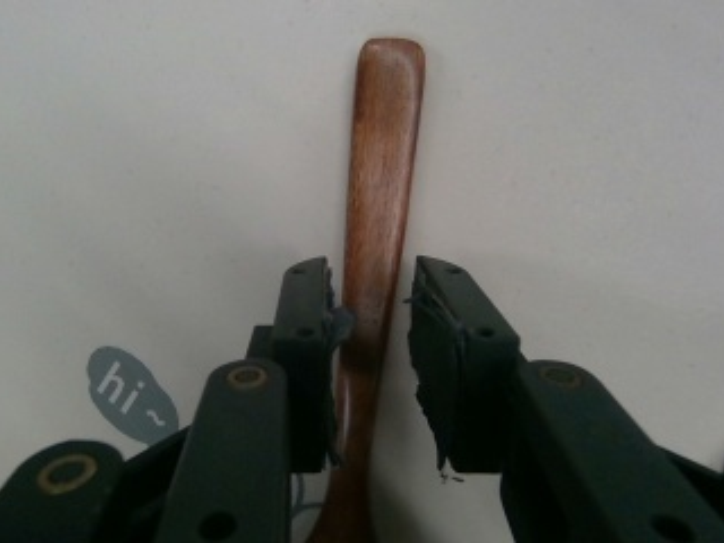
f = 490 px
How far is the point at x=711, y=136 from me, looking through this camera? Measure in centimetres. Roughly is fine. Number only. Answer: 11
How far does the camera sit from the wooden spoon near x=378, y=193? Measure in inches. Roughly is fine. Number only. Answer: 5
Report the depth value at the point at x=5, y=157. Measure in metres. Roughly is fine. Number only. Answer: 0.14
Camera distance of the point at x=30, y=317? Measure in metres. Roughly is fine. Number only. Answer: 0.13
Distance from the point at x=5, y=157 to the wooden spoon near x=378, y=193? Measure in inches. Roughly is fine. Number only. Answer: 4
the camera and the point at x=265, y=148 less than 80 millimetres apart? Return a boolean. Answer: false
